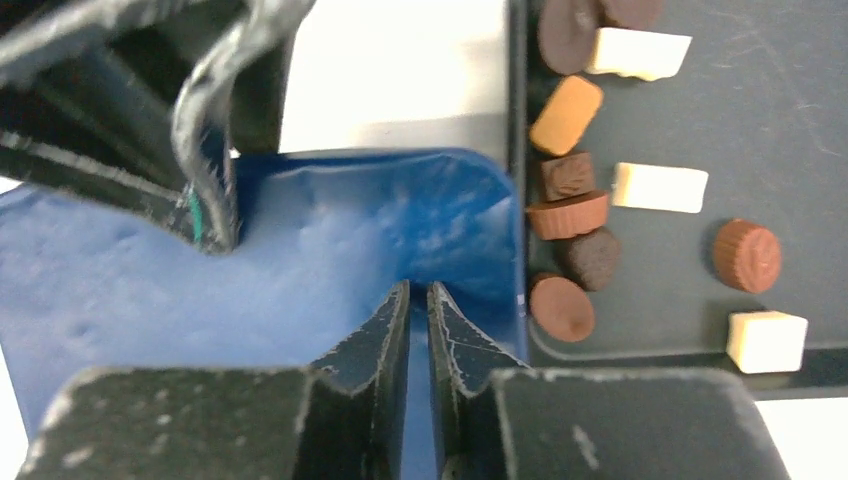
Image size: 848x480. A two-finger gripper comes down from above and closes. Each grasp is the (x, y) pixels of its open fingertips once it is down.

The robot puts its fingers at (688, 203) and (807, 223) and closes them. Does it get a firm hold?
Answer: No

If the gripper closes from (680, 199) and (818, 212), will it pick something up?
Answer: No

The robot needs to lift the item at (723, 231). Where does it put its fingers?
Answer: [[689, 256], [786, 249]]

